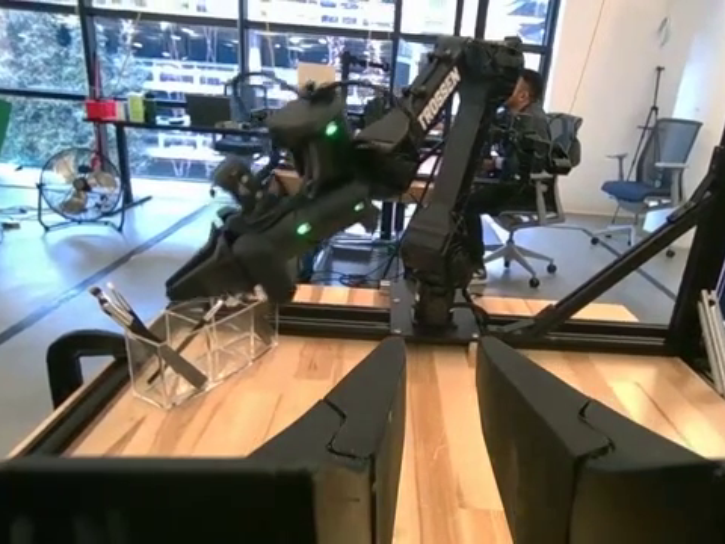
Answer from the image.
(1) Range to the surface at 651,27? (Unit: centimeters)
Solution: 356.1
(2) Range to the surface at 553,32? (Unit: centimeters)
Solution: 380.1
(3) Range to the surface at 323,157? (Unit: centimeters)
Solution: 44.9
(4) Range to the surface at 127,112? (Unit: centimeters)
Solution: 384.8
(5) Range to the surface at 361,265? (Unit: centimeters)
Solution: 287.8
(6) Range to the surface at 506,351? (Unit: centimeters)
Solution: 9.6
